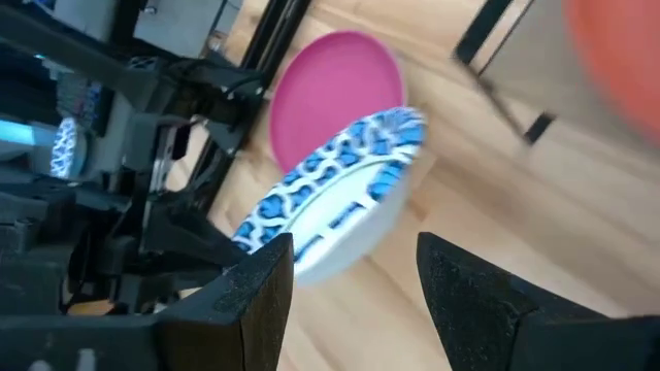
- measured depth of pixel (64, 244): 0.177 metres
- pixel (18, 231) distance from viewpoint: 0.153 metres
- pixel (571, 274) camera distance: 0.258 metres
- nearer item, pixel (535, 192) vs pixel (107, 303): pixel (107, 303)
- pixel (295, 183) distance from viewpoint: 0.287 metres
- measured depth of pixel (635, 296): 0.234 metres
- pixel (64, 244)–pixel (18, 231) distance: 0.026 metres
